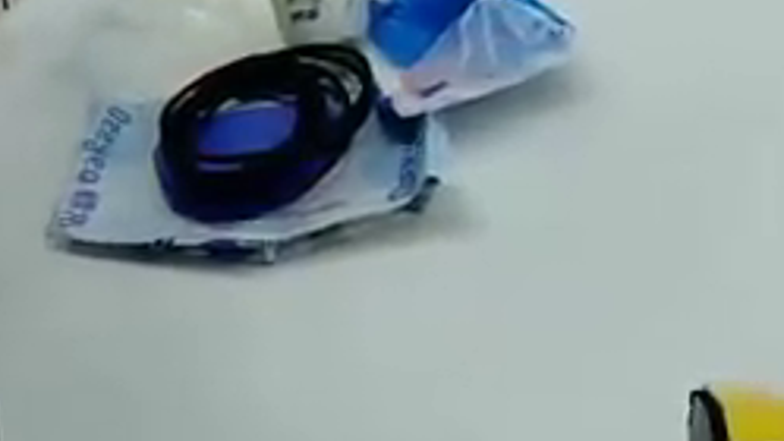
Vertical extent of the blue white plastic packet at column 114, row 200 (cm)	2.0
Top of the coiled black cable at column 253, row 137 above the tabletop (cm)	2.5
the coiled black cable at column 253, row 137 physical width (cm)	11.8
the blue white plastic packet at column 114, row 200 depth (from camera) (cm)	34.2
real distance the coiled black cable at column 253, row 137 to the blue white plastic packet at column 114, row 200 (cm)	8.3
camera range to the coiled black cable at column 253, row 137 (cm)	34.2
